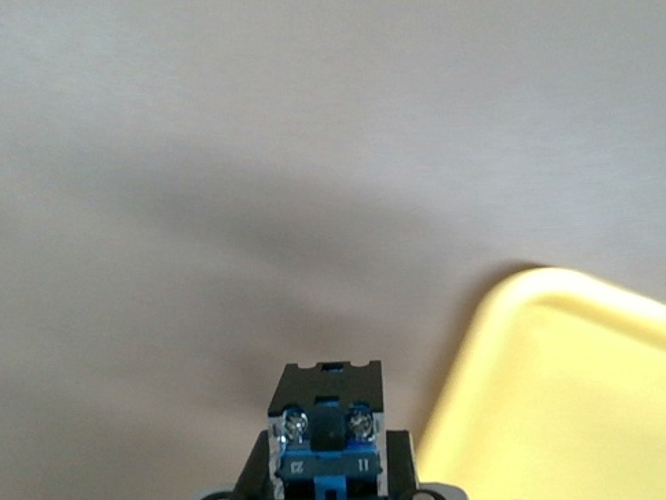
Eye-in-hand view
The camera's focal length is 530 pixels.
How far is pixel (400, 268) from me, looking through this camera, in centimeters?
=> 29.8 cm.
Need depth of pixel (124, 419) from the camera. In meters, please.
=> 0.336 m.
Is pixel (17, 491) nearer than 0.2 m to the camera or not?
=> No.
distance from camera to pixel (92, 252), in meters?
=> 0.330 m.
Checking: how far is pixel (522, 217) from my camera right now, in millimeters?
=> 284 mm.
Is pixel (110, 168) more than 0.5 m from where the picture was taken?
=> No.
